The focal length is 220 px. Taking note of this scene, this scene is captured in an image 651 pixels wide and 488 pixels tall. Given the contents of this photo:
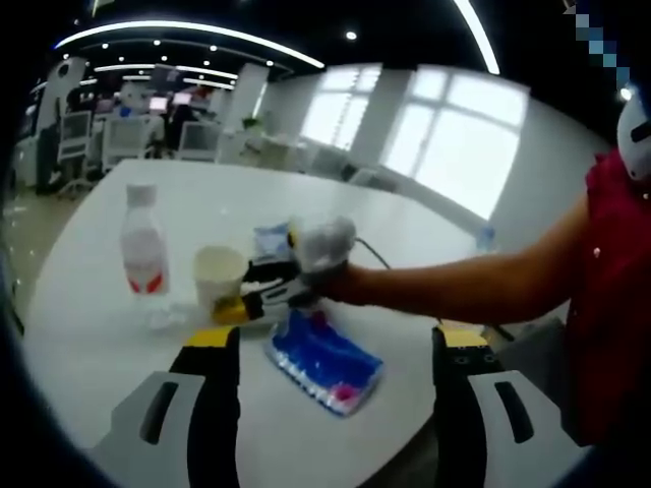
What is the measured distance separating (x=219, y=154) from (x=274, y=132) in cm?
385.2

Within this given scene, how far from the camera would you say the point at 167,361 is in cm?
15.4

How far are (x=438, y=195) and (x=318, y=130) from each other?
277.0cm

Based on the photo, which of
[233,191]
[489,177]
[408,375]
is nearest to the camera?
[408,375]

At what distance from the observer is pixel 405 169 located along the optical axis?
2.694 metres

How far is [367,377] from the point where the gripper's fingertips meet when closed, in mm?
140

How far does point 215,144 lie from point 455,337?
2.362 m

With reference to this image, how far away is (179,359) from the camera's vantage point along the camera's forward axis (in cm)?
6.3

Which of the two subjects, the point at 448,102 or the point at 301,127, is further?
the point at 301,127

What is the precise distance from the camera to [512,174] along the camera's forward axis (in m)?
1.663

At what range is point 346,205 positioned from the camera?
95.1cm

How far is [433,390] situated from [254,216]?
1.824 ft

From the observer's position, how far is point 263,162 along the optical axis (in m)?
3.408

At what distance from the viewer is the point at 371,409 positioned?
0.196m

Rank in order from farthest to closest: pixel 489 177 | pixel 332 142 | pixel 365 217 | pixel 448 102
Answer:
pixel 332 142 → pixel 448 102 → pixel 489 177 → pixel 365 217

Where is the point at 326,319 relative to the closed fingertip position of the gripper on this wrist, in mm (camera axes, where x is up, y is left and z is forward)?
(-66, 9, 177)

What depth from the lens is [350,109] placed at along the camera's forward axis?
3.321 m

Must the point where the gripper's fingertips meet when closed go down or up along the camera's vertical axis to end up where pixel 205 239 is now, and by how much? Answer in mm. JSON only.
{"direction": "up", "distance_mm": 51}

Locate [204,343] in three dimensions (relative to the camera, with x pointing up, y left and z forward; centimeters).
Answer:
(-4.6, 5.7, 7.5)

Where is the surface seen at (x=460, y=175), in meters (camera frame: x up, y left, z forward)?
(0.756, -1.480, 2.150)

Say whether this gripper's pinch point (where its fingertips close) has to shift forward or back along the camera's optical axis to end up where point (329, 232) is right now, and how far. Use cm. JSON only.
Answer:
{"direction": "forward", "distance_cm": 11.6}

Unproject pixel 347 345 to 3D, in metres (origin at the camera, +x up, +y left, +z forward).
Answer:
(-0.145, -0.018, 0.273)

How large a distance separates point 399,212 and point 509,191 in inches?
63.20

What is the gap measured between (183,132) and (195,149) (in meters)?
0.244

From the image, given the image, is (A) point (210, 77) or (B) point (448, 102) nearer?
(B) point (448, 102)

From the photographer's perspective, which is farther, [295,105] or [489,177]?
[295,105]

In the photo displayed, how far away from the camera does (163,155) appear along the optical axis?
5.372ft
